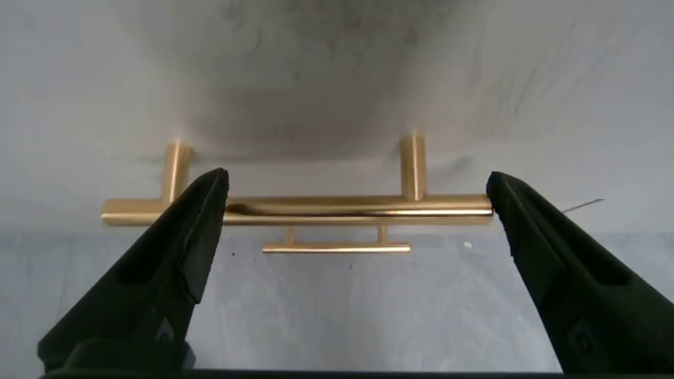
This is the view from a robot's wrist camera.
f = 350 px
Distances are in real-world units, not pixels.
**How far are the spot at <304, 352> and the spot at <313, 326> from each other?**
1.5 in

**Estimate how far from the lens the spot at <296, 302> is.**
21.4 in

**What distance is there between the spot at <70, 297> and the spot at <493, 348>?**
26.3 in

**what depth is the spot at <304, 352> at**
20.6 in

**Let me know the depth of the spot at <313, 326>.**
20.9 in

